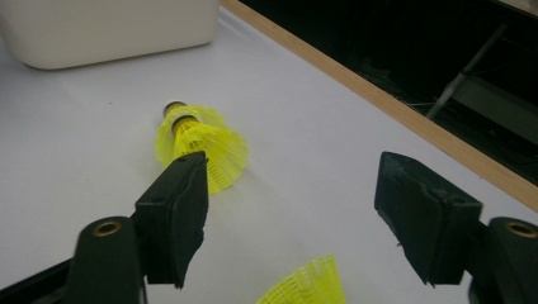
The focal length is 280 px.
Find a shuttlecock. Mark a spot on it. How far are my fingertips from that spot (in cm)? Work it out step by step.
Where the fingertips would meet: pixel (290, 168), depth ≈ 11.2 cm
Shuttlecock: pixel (194, 131), depth ≈ 21.6 cm
Ahead = object depth - fingertip depth = 21.6 - 11.2 = 10.4 cm
Right of the fingertips ≈ -6.6 cm
Down from the fingertips ≈ -2.3 cm
Distance = √(ahead² + right² + down²) = √(10.4² + (-6.6)² + (-2.3)²) = 12.5 cm
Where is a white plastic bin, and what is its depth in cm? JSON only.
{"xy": [60, 33], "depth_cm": 27.4}
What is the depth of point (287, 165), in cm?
28.1
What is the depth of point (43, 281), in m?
0.06
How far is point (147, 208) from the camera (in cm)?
6.5
